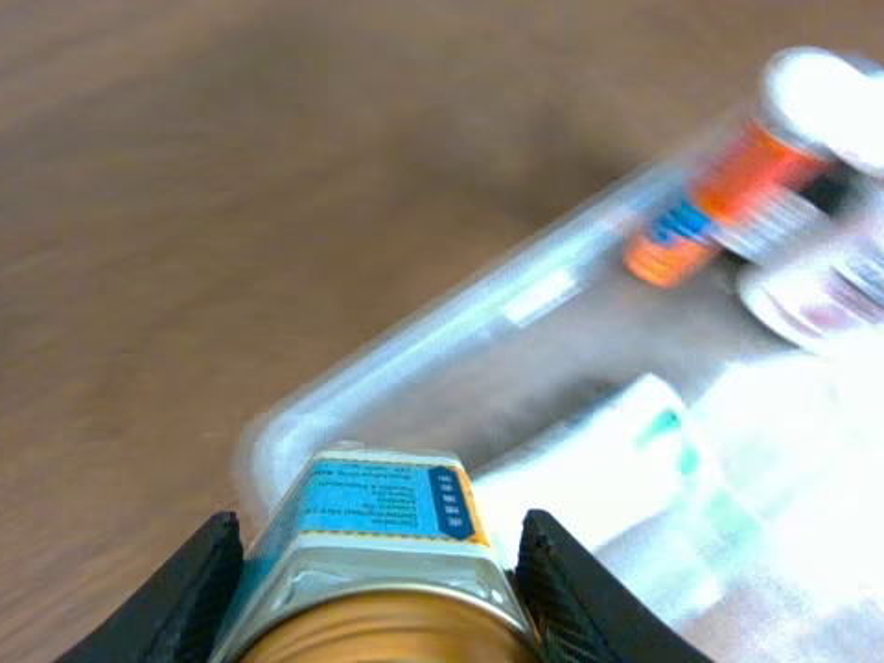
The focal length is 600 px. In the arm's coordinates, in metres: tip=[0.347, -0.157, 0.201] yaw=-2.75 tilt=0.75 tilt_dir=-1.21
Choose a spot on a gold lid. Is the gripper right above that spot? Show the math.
Gold lid: pixel (383, 625)
Spot straight below the gripper: (382, 545)
Error right in the image ≈ 0.000 m
Error up in the image ≈ -0.006 m
Image right, in the arm's axes = (cos(yaw), sin(yaw)) = (cos(-2.75), sin(-2.75)) = (-0.924, -0.382)
Image up, in the arm's axes = (-sin(yaw), cos(yaw)) = (0.382, -0.924)
Move = error right · image right + error up · image up = 0.000 · (-0.924, -0.382) + (-0.006) · (0.382, -0.924) = (-0.002, 0.006) m
Goal = tip + move = (0.347, -0.157) + (-0.002, 0.006) = (0.345, -0.151) m
Distance to move = √((-0.002)² + 0.006²) = 0.006 m
Lined up (within 0.02 m)? 0.006 < 0.02, so yes
